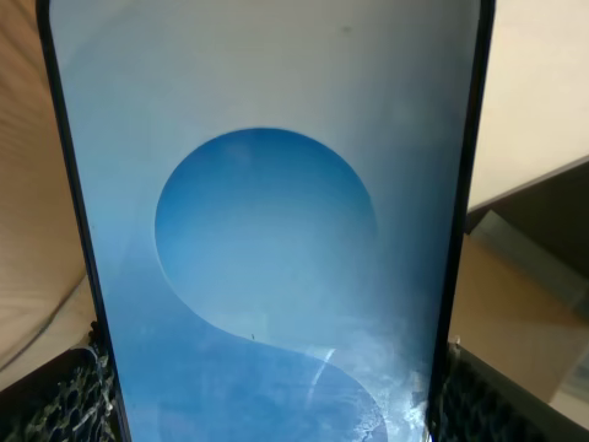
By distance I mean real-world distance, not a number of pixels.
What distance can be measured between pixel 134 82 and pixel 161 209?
24mm

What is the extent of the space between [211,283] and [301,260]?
20 millimetres

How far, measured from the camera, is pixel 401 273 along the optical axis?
83mm

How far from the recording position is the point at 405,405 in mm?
93

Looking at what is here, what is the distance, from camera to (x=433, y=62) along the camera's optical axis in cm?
7.1

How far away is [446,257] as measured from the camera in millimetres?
82

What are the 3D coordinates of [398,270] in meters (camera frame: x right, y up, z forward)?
(0.021, -0.010, 0.083)

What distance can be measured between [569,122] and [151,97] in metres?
0.52

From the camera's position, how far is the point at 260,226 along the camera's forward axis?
0.264 feet

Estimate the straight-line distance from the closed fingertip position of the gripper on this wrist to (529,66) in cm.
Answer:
46.7

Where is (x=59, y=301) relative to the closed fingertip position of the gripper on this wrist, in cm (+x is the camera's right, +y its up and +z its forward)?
(-25.8, -5.6, 33.7)

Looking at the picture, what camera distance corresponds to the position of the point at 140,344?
8.7 centimetres

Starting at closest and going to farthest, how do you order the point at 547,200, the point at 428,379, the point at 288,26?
the point at 288,26 < the point at 428,379 < the point at 547,200

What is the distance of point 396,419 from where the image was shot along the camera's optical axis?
0.09 meters

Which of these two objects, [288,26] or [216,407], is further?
[216,407]

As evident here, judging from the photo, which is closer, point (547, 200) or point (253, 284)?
point (253, 284)

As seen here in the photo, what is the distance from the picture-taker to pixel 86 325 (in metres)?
0.54

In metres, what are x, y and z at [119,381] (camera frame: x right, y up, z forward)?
(-0.040, -0.037, 0.089)

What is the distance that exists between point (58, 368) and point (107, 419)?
2.3cm

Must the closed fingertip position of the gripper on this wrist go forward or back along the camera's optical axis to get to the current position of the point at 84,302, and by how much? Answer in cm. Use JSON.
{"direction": "forward", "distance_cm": 39.5}

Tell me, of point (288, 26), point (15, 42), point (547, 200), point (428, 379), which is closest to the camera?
point (288, 26)

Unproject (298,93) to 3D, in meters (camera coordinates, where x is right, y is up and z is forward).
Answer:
(0.001, 0.023, 0.072)

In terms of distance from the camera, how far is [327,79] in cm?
7.1

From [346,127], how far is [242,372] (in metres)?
0.06

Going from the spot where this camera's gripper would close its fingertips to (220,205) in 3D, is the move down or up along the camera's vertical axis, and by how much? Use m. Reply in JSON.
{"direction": "up", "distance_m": 0.037}

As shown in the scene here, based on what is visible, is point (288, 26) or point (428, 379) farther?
point (428, 379)

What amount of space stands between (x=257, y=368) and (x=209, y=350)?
1.2 centimetres
